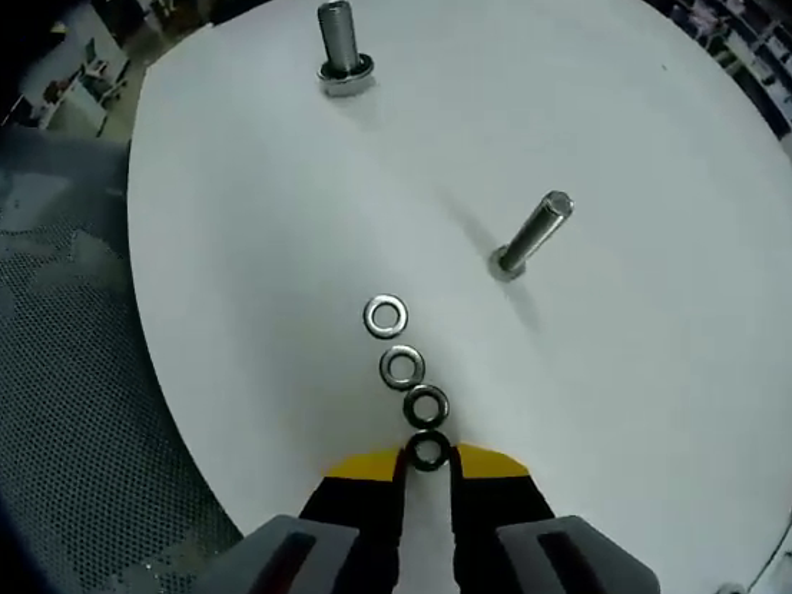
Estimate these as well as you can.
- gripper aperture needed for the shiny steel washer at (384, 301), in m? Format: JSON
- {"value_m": 0.019}
